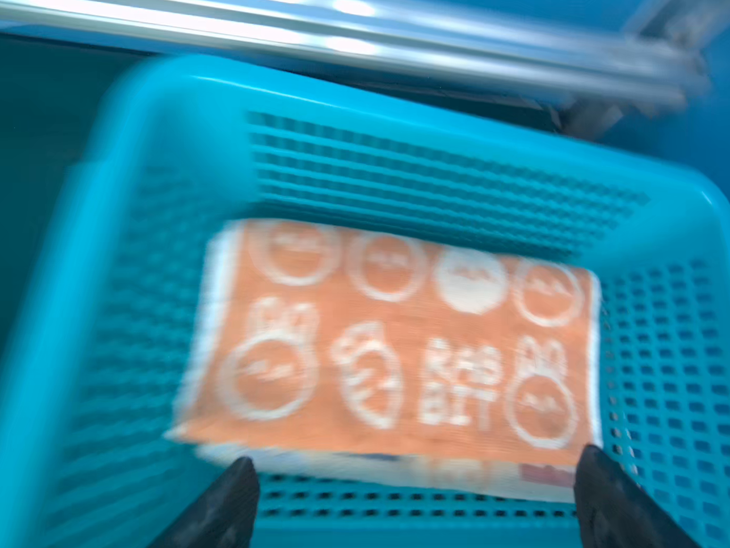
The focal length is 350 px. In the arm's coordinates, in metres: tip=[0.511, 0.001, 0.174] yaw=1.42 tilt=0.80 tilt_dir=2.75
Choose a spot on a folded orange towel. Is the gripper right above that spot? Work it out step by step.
Folded orange towel: at (397, 353)
Spot straight below the gripper: (349, 431)
Gap right in the picture ≈ 0.029 m
Gap up in the picture ≈ 0.043 m
Picture right, in the arm's axes = (cos(yaw), sin(yaw)) = (cos(1.42), sin(1.42)) = (0.150, 0.989)
Picture up, in the arm's axes = (-sin(yaw), cos(yaw)) = (-0.989, 0.150)
Move = gap right × picture right + gap up × picture up = 0.029 × (0.150, 0.989) + 0.043 × (-0.989, 0.150) = (-0.038, 0.035) m
New position = tip + move = (0.511, 0.001) + (-0.038, 0.035) = (0.473, 0.036) m
Length of the move = √((-0.038)² + 0.035²) = 0.052 m
Lined up (within 0.02 m)? 0.052 ≥ 0.02, so no
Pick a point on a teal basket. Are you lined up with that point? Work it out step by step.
Teal basket: at (157, 118)
Spot straight below the gripper: (349, 431)
Gap right in the picture ≈ -0.099 m
Gap up in the picture ≈ 0.135 m
Picture right, in the arm's axes = (cos(yaw), sin(yaw)) = (cos(1.42), sin(1.42)) = (0.150, 0.989)
Picture up, in the arm's axes = (-sin(yaw), cos(yaw)) = (-0.989, 0.150)
Move = gap right × picture right + gap up × picture up = -0.099 × (0.150, 0.989) + 0.135 × (-0.989, 0.150) = (-0.148, -0.078) m
New position = tip + move = (0.511, 0.001) + (-0.148, -0.078) = (0.363, -0.077) m
Length of the move = √((-0.148)² + (-0.078)²) = 0.167 m
Lined up (within 0.02 m)? 0.167 ≥ 0.02, so no
